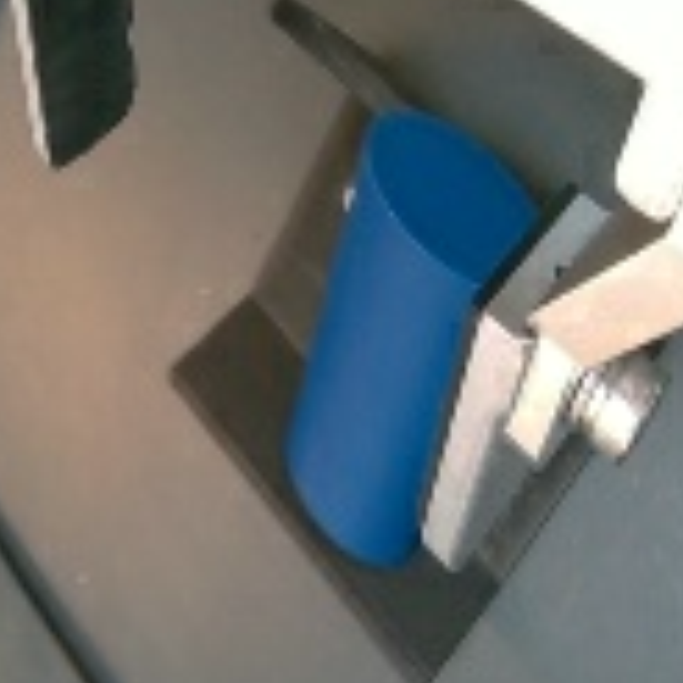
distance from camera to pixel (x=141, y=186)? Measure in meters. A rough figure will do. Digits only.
0.35
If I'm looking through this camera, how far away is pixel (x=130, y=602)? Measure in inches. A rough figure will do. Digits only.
14
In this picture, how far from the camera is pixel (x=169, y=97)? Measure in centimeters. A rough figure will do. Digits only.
34
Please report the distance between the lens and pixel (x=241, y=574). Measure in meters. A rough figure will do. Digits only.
0.34
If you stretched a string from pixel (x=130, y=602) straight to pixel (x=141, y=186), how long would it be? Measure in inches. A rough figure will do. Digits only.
5
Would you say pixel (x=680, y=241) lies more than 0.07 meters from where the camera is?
Yep
